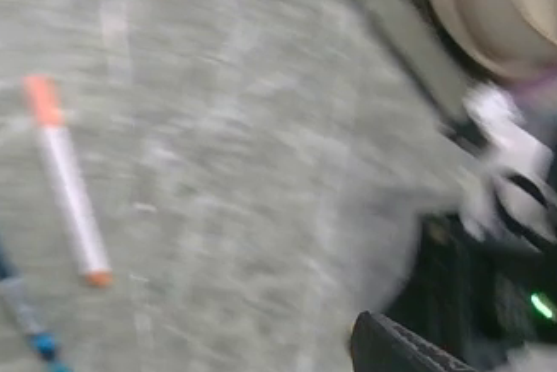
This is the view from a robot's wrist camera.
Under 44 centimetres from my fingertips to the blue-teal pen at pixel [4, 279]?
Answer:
Yes.
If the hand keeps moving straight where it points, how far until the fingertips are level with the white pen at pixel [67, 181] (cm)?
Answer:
Around 18.3 centimetres.
